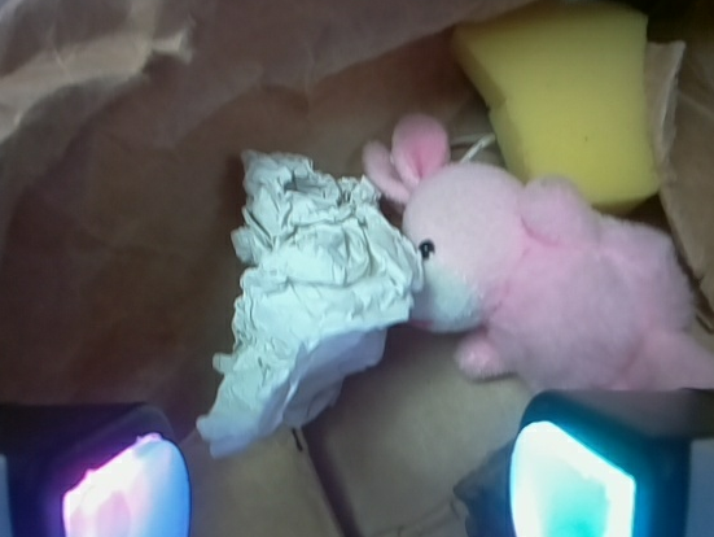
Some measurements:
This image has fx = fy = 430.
Estimate the camera's range to the pink plush bunny at [559, 282].
=> 8.6 cm
Pixel [105, 359] — depth?
=> 11.9 cm
How far into the scene is the white paper at [311, 288], counting from the camera?
=> 8.8 cm
